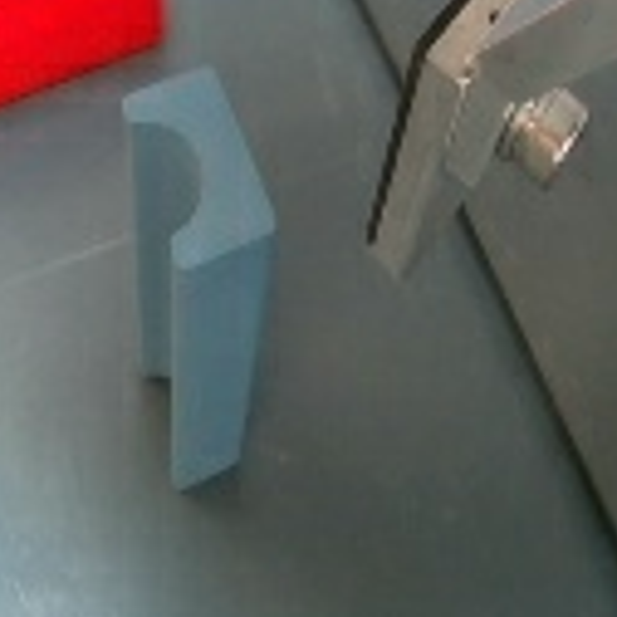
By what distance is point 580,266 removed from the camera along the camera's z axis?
0.872 ft

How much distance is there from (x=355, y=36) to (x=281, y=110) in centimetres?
4.6

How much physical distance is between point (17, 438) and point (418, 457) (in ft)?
0.425

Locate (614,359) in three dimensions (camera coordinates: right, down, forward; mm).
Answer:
(94, 11, 258)

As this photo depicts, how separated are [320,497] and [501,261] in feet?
0.299

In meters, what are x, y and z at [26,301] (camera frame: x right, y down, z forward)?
(-0.098, -0.001, 0.258)

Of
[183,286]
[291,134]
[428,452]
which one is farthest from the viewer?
[291,134]

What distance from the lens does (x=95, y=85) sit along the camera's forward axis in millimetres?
298

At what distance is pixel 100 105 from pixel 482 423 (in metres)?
0.166

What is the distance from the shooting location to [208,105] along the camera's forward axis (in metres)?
0.174

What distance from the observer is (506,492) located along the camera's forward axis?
26.2 centimetres

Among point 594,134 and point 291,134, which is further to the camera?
point 291,134

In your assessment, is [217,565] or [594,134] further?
[594,134]

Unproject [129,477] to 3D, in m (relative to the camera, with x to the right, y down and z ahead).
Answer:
(-0.057, 0.040, 0.242)

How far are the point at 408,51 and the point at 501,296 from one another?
0.269 feet

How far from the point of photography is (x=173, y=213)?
0.626 ft

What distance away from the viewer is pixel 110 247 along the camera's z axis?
0.889 feet

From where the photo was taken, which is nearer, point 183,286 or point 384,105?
point 183,286

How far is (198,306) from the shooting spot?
6.65 inches

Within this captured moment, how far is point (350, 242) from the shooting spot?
0.288m

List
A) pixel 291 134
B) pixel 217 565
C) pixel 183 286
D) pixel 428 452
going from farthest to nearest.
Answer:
1. pixel 291 134
2. pixel 428 452
3. pixel 217 565
4. pixel 183 286

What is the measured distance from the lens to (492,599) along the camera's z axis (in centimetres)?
24.8

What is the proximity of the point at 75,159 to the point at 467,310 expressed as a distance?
0.151 meters
